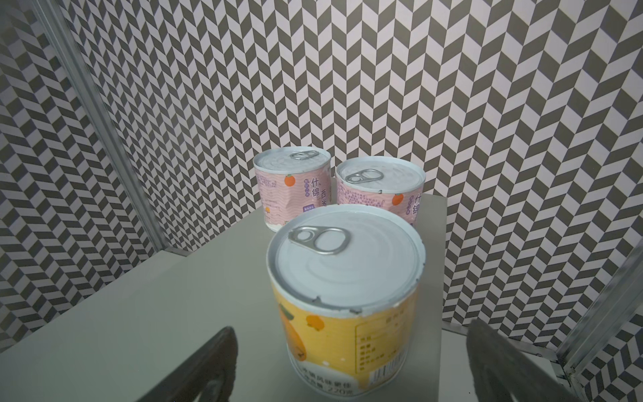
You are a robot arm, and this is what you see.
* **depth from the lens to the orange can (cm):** 9.0
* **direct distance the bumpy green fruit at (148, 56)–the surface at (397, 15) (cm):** No bumpy green fruit visible.
